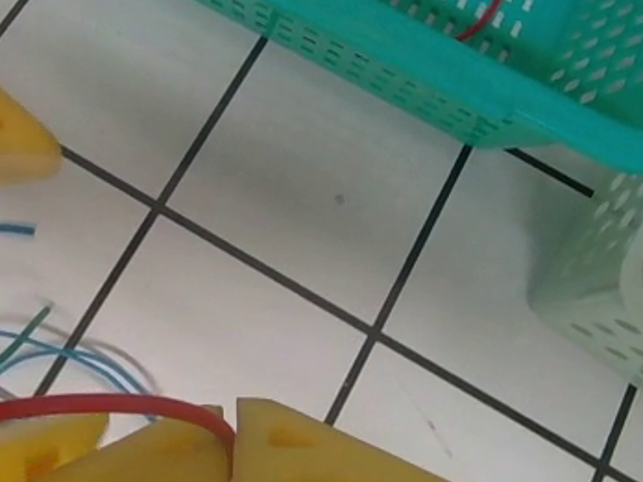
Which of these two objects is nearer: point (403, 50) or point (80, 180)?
point (403, 50)

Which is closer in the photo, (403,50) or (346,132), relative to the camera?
(403,50)

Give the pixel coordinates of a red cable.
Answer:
[69, 405]

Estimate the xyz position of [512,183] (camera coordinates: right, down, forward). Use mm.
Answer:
(80, -25, 323)

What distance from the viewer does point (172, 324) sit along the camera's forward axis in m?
0.282

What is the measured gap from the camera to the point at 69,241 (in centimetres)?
28.0

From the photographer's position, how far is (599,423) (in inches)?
12.16

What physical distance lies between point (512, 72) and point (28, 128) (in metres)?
0.149

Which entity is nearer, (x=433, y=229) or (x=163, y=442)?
(x=163, y=442)

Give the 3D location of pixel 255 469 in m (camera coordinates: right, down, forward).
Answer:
(-0.007, 0.023, 0.074)

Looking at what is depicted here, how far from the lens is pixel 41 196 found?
0.924 ft

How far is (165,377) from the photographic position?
0.278 meters

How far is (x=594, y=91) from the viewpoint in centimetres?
28.4

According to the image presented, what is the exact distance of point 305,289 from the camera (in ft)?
0.971

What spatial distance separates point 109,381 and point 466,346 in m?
0.140

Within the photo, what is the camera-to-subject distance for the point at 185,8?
31.0 cm

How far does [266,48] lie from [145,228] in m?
0.096

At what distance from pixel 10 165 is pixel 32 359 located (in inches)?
7.24
